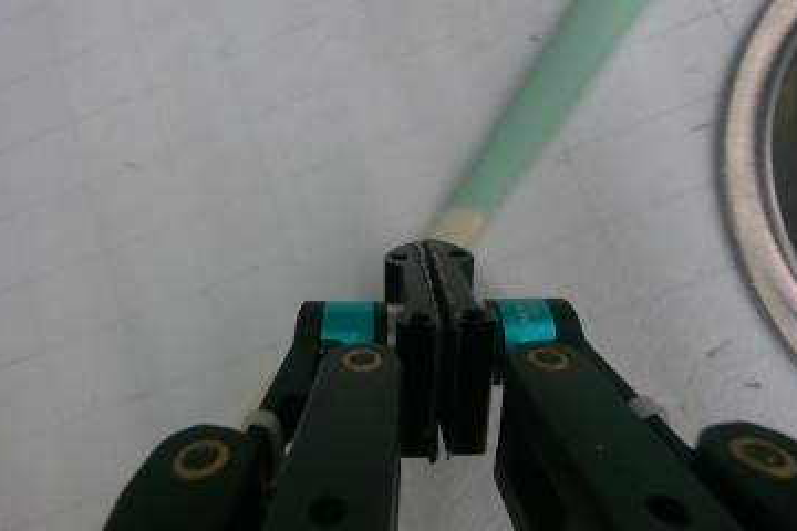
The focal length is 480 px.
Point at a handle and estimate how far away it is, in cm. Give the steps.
Location: (541, 118)
Endpoints: (511, 99), (554, 130)
Apparent span = √((554 - 511)² + (130 - 99)²) = 53 px
Physical span ≈ 1.3 cm
Distance = focal length · physical span / apparent span = 480 · 1.3 / 53 = 11.8 cm
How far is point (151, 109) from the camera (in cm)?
13.2
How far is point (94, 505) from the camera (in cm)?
11.7
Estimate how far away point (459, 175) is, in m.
0.12
